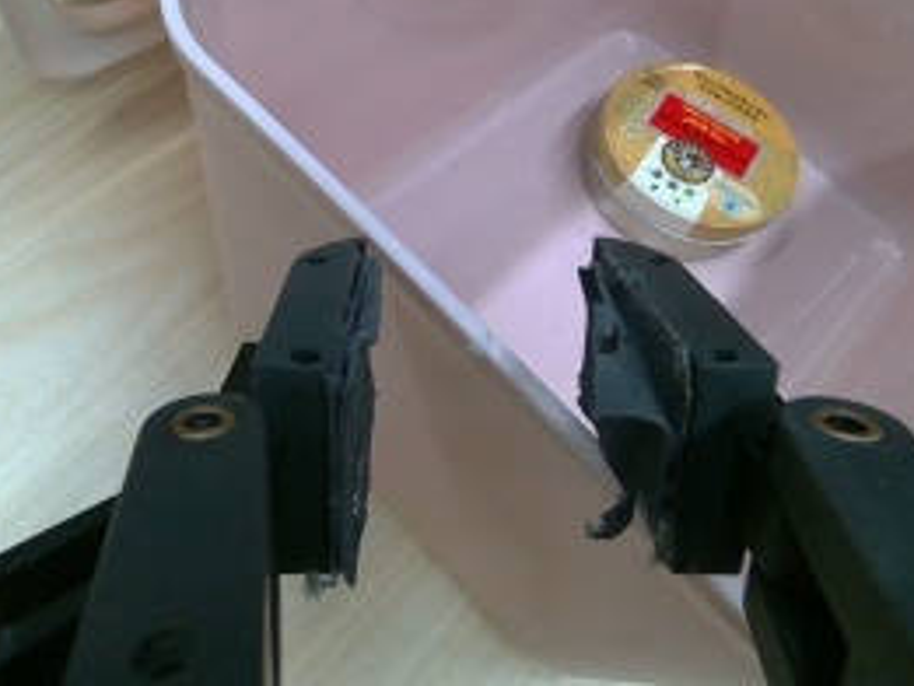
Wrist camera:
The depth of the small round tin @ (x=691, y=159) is 0.254 m.
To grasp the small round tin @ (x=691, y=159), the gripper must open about 0.072 m.
